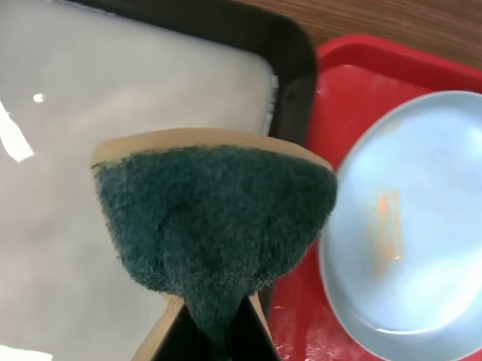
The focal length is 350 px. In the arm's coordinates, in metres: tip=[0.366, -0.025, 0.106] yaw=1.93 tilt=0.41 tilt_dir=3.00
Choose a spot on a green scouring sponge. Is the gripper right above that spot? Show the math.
Green scouring sponge: pixel (217, 195)
Spot straight below the gripper: (177, 229)
Offset right in the image ≈ -0.005 m (measured parallel to the ground, though from here the point appears right of the landing spot)
Offset up in the image ≈ 0.036 m
Image right, in the arm's axes = (cos(yaw), sin(yaw)) = (cos(1.93), sin(1.93)) = (-0.352, 0.936)
Image up, in the arm's axes = (-sin(yaw), cos(yaw)) = (-0.936, -0.352)
Move = offset right × image right + offset up × image up = -0.005 × (-0.352, 0.936) + 0.036 × (-0.936, -0.352) = (-0.032, -0.017) m
Target = tip + move = (0.366, -0.025) + (-0.032, -0.017) = (0.334, -0.042) m
Distance to move = √((-0.032)² + (-0.017)²) = 0.036 m
Lined up (within 0.02 m)? 0.036 ≥ 0.02, so no
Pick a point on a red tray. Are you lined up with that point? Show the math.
Red tray: pixel (378, 73)
Spot straight below the gripper: (177, 229)
Offset right in the image ≈ 0.129 m
Offset up in the image ≈ 0.099 m
Image right, in the arm's axes = (cos(yaw), sin(yaw)) = (cos(1.93), sin(1.93)) = (-0.352, 0.936)
Image up, in the arm's axes = (-sin(yaw), cos(yaw)) = (-0.936, -0.352)
Move = offset right × image right + offset up × image up = 0.129 × (-0.352, 0.936) + 0.099 × (-0.936, -0.352) = (-0.138, 0.086) m
Target = tip + move = (0.366, -0.025) + (-0.138, 0.086) = (0.228, 0.061) m
Distance to move = √((-0.138)² + 0.086²) = 0.163 m
Lined up (within 0.02 m)? 0.163 ≥ 0.02, so no
